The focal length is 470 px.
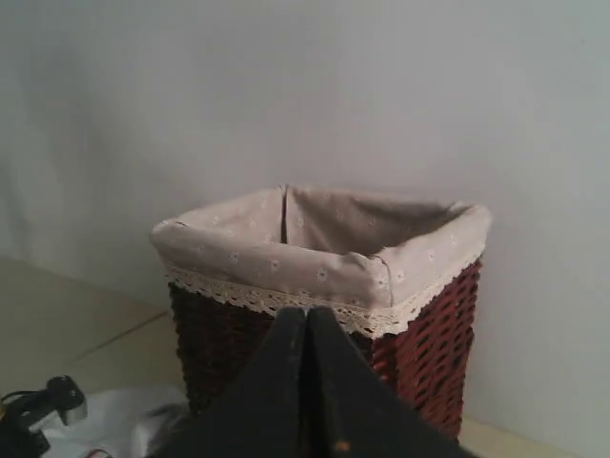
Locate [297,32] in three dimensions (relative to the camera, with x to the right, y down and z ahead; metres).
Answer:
(-0.007, -0.227, 0.602)

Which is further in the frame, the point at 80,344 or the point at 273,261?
the point at 80,344

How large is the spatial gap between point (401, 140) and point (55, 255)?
0.911m

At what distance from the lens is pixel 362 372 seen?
8.5cm

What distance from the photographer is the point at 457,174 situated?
55.6cm

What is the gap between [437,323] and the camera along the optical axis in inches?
16.45

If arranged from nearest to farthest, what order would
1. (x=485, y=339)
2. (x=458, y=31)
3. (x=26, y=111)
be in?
(x=458, y=31), (x=485, y=339), (x=26, y=111)

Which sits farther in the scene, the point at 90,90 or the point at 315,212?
the point at 90,90

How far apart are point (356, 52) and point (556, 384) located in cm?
47.5

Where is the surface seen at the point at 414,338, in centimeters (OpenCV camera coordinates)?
(9.0, 10.4, 38.4)

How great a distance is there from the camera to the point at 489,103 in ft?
1.679

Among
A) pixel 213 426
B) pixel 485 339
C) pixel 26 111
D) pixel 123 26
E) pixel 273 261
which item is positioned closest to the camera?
pixel 213 426

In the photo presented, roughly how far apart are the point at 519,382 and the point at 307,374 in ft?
2.000

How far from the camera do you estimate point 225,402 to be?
0.246 ft

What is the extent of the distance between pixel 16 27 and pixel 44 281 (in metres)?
0.565

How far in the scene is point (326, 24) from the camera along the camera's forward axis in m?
0.578

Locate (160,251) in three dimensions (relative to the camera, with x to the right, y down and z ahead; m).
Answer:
(-0.145, 0.041, 0.478)

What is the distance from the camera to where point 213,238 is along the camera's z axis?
423 mm

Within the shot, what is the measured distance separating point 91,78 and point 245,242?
23.60 inches

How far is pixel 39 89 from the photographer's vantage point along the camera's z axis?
3.019 feet

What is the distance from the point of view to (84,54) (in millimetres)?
824

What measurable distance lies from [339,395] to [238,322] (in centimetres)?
37.9

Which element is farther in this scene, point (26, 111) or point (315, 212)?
point (26, 111)
